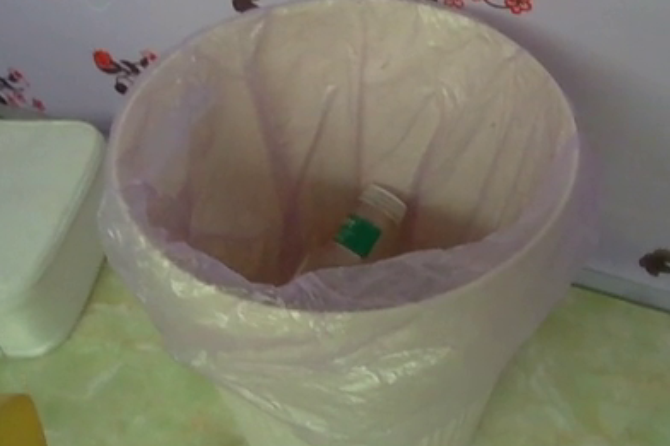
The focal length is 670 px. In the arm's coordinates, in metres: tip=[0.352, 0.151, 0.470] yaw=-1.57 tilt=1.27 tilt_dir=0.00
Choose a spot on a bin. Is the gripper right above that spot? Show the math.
Bin: pixel (358, 375)
Spot straight below the gripper: below the image
Gap right in the image ~ -0.009 m
Gap up in the image ~ 0.113 m
Image right, in the arm's axes = (cos(yaw), sin(yaw)) = (cos(-1.57), sin(-1.57)) = (0.001, -1.000)
Image up, in the arm's axes = (-sin(yaw), cos(yaw)) = (1.000, 0.001)
Move = gap right * image right + gap up * image up = -0.009 * (0.001, -1.000) + 0.113 * (1.000, 0.001) = (0.113, 0.009) m
Goal = tip + move = (0.352, 0.151) + (0.113, 0.009) = (0.465, 0.160) m
Length of the move = sqrt(0.113**2 + 0.009**2) = 0.113 m
Lined up (within 0.02 m)? 0.113 >= 0.02, so no
